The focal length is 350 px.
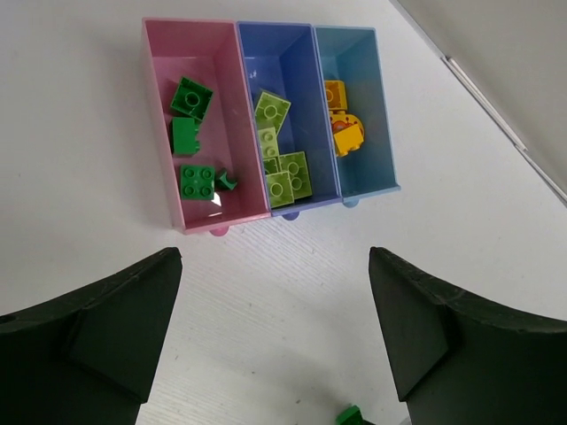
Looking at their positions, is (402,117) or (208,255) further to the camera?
(402,117)

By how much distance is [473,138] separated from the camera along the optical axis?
52.0cm

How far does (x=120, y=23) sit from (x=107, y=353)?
1.071 ft

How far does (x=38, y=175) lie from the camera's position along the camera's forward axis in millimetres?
289

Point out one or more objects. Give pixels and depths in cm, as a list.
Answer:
- tray (237, 115): 31.6 cm
- dark green bricks (191, 97): 32.2 cm
- orange-yellow bricks (348, 133): 34.2 cm
- lime bricks (272, 108): 35.1 cm

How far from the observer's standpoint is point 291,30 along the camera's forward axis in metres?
0.317

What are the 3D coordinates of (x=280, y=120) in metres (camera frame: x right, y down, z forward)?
(-0.006, -0.099, 0.356)

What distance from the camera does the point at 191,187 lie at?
12.46 inches

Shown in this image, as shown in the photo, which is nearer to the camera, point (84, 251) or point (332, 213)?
point (84, 251)

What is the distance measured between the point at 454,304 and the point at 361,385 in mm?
405

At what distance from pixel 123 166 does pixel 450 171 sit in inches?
16.85

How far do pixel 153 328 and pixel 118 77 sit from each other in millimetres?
277

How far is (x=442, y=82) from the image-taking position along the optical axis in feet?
1.604

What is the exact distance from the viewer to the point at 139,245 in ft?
1.060

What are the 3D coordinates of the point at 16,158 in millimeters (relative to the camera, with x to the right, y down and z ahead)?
(-222, -48, 282)

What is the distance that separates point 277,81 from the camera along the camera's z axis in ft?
1.235

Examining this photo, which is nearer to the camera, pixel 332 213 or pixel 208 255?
pixel 208 255

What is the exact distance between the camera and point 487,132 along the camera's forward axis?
1.751ft
